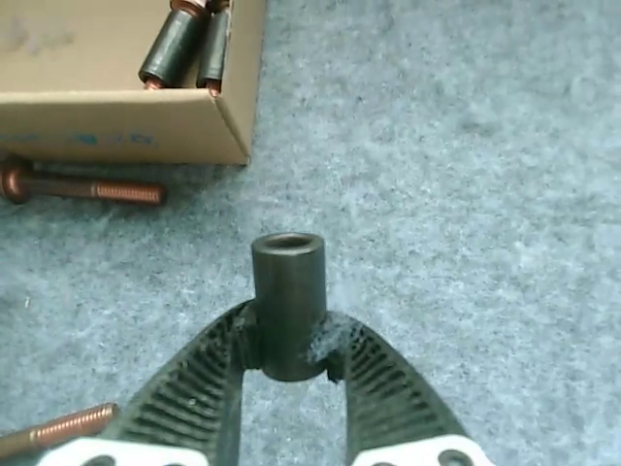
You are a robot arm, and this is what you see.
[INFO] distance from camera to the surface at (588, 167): 18 centimetres
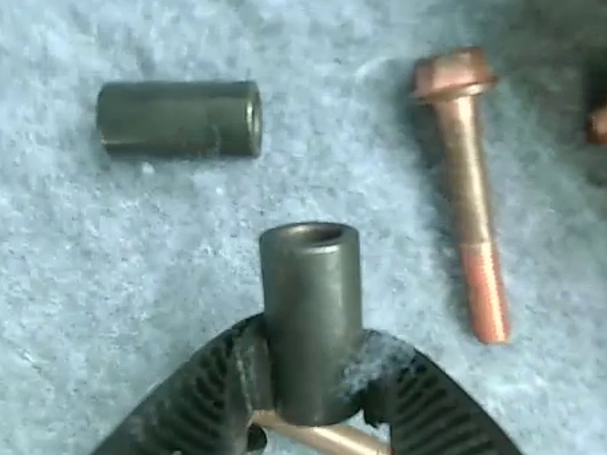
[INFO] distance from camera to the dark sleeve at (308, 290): 11 centimetres
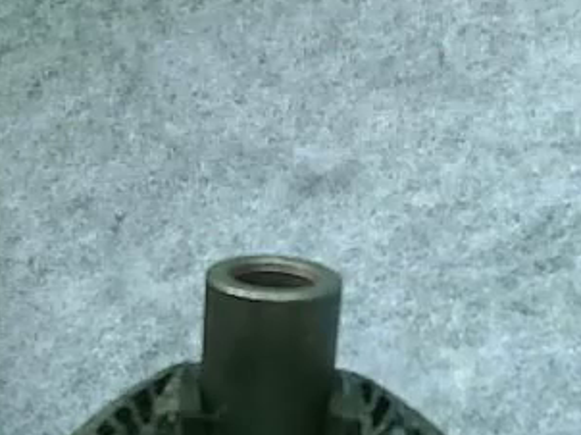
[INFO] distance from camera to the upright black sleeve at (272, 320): 11 centimetres
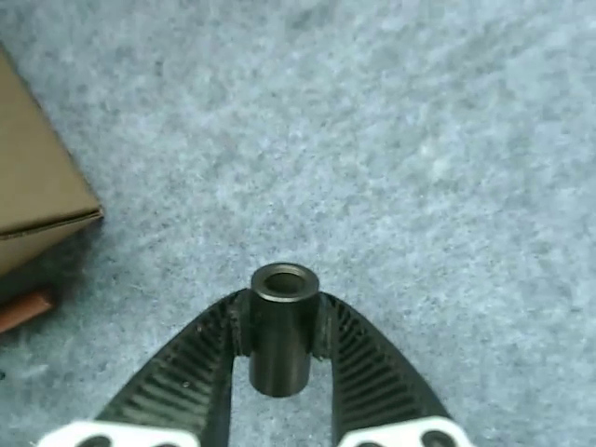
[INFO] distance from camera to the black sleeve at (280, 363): 12 centimetres
